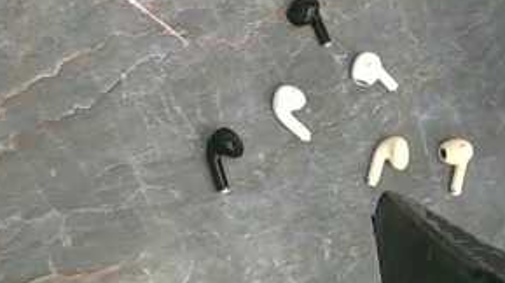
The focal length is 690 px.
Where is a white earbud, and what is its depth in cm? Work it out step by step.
Location: (289, 98)
Opposite edges: (287, 85), (293, 132)
Apparent size = √((293 − 287)² + (132 − 85)²) = 47 px
True size ≈ 2.5 cm
Depth = focal length × true size / apparent size = 690 × 2.5 / 47 = 36.7 cm
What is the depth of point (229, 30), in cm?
36.4
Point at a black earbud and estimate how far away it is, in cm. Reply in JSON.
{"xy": [304, 7], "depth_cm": 37.2}
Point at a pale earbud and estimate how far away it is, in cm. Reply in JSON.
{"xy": [456, 151], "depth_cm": 39.1}
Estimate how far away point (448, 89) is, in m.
0.410
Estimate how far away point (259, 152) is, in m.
0.355
